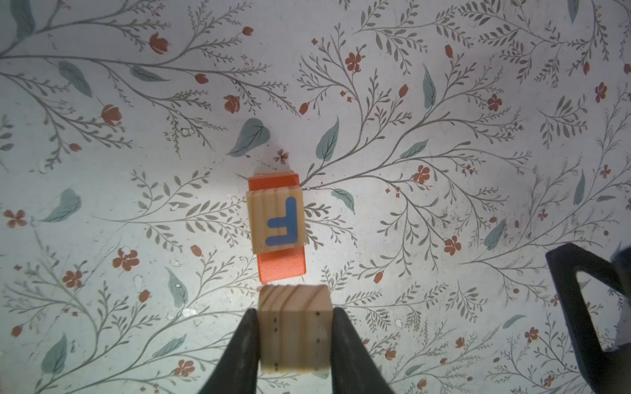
dist the plain wooden cube at <293, 336> to the tower at <276, 221>:
5 cm.
the surface at <528, 24> distance from lens:
19 cm.
farther from viewpoint the tower at <276, 221> vs the plain wooden cube at <293, 336>:
The tower.
the orange block at <282, 267> depth from viewpoint:
14 cm.
lens-to-surface at <66, 287> distance:
16 cm.
camera distance the surface at <525, 180> minus the surface at <400, 71>:
4 cm.
the surface at <119, 377> distance to camera:
17 cm.
